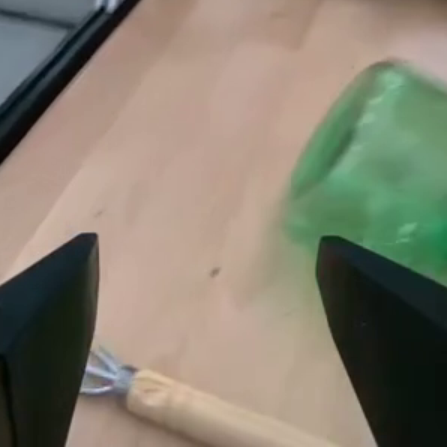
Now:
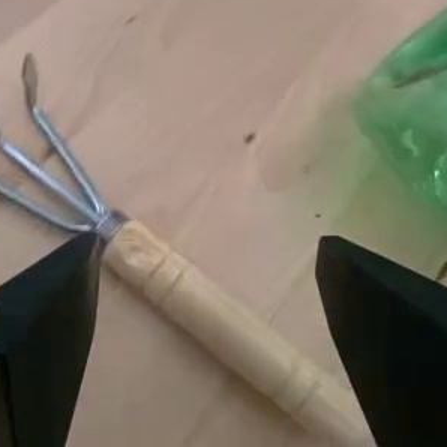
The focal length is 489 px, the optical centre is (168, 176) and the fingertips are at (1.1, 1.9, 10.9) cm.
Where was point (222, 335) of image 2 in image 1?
[237, 438]
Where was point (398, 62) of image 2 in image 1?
[300, 177]
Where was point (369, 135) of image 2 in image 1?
[300, 241]
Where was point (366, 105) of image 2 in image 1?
[289, 219]
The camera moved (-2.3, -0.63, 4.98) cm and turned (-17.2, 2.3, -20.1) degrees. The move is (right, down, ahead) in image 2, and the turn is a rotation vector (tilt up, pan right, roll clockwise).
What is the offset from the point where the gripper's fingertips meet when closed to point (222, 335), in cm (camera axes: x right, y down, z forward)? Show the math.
In image 1: (237, 438)
Lens distortion: small
Corrected for the turn = (237, 438) rotated by (17.2, -2.3, 20.1) degrees = (151, 277)
Disparity in x = 151 - 222 = -71 px
Pixels from centre = 151 - 168 = -17 px
Depth = (focal length · move right - pixels from centre · move ahead) / disparity = (489 · (-2.3) - (-17) · 4.98) / (-71) = (-1124.7 - (-84.66)) / (-71) = -1040.04 / (-71) = 14.6 cm
Right of the camera = (x - centre x) · depth / focal length = (222 - 168) · 14.6 / 489 = 1.6 cm
Down from the camera = (y - centre y) · depth / focal length = (335 - 176) · 14.6 / 489 = 4.7 cm
From the fingertips = (right, down, depth) - fingertips = (1.6, 4.7, 14.6) - (1.1, 1.9, 10.9) = (0.5, 2.8, 3.7) cm
Is that point where the fingertips would close? no
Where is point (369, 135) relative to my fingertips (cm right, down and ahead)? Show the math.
In image 1: (300, 241)
Lens distortion: small
Corrected for the turn = (300, 241) rotated by (17.2, -2.3, 20.1) degrees = (274, 134)
Disparity in x = 274 - 369 = -95 px
Pixels from centre = 274 - 168 = 106 px
Depth = (focal length · move right - pixels from centre · move ahead) / disparity = (489 · (-2.3) - 106 · 4.98) / (-95) = (-1124.7 - 527.88) / (-95) = -1652.58 / (-95) = 17.4 cm
Right of the camera = (x - centre x) · depth / focal length = (369 - 168) · 17.4 / 489 = 7.2 cm
Down from the camera = (y - centre y) · depth / focal length = (135 - 176) · 17.4 / 489 = -1.5 cm
From the fingertips = (right, down, depth) - fingertips = (7.2, -1.5, 17.4) - (1.1, 1.9, 10.9) = (6.1, -3.4, 6.5) cm
Is that point where the fingertips would close? no
